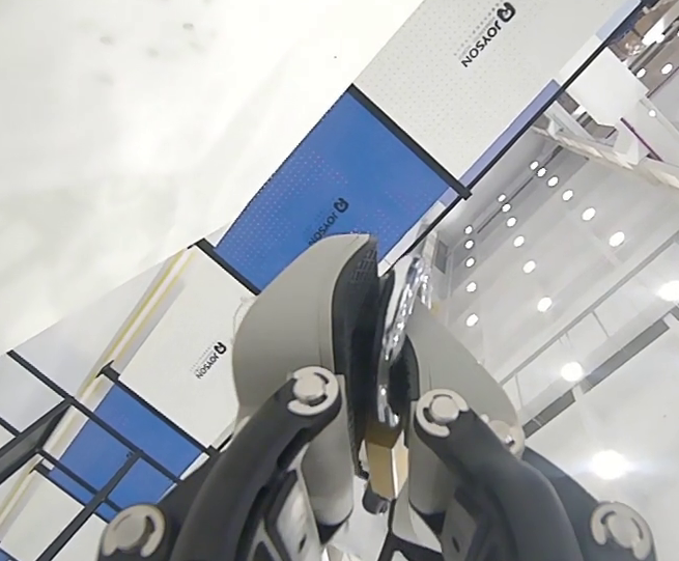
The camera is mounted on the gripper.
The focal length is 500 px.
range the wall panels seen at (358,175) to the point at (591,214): 6.3m.
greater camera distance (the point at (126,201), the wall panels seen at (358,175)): The wall panels seen at (358,175).
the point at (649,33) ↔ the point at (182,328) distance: 9.4m.
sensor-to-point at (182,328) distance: 4.1m.
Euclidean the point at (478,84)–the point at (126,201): 2.8m.
